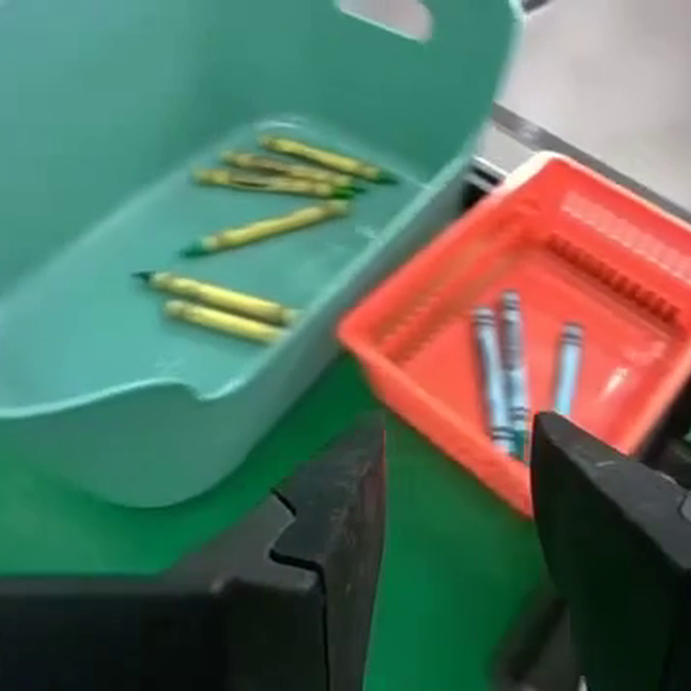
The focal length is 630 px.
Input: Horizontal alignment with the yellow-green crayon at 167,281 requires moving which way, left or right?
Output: left
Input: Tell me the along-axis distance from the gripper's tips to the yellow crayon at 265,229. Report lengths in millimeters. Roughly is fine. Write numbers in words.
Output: two hundred forty-one millimetres
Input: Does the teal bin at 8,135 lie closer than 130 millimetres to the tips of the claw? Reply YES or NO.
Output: NO
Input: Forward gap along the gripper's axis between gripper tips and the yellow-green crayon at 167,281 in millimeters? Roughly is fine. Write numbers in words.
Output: two hundred five millimetres
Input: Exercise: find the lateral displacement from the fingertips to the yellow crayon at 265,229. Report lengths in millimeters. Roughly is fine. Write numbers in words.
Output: ninety-one millimetres left
